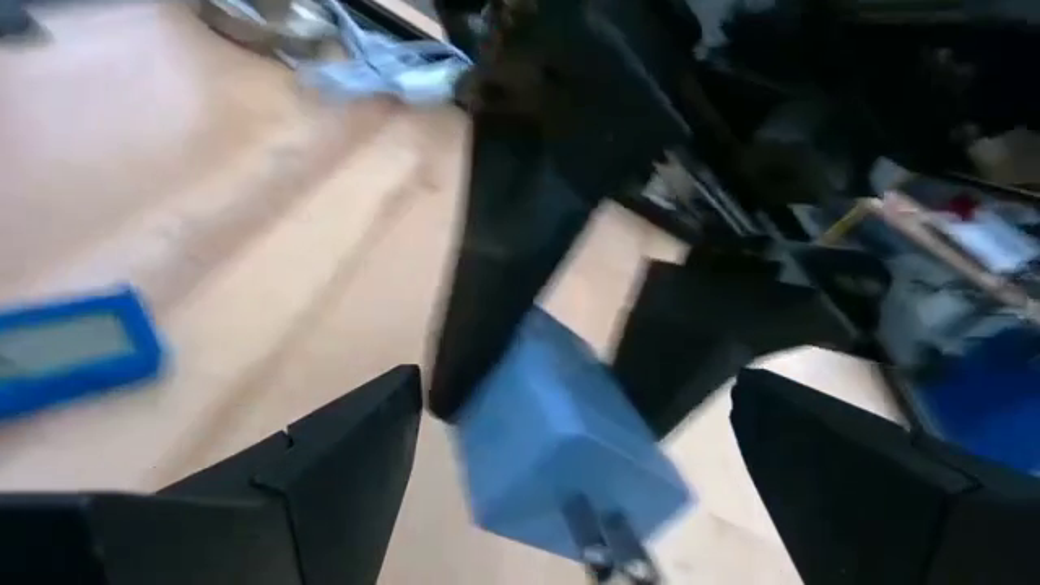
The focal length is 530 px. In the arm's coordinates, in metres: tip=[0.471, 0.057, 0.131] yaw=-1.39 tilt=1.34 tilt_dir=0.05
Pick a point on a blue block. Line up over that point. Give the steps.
Blue block: pixel (554, 437)
Going straight down, the gripper lands at: (573, 384)
Error right in the image ≈ -0.006 m
Error up in the image ≈ -0.018 m
Image right, in the arm's axes = (cos(yaw), sin(yaw)) = (cos(-1.39), sin(-1.39)) = (0.180, -0.984)
Image up, in the arm's axes = (-sin(yaw), cos(yaw)) = (0.984, 0.180)
Move = error right × image right + error up × image up = -0.006 × (0.180, -0.984) + (-0.018) × (0.984, 0.180) = (-0.019, 0.003) m
Target = tip + move = (0.471, 0.057) + (-0.019, 0.003) = (0.452, 0.060) m
Length of the move = √((-0.019)² + 0.003²) = 0.019 m
Lined up to begin with (within 0.02 m)? 0.019 < 0.02, so yes
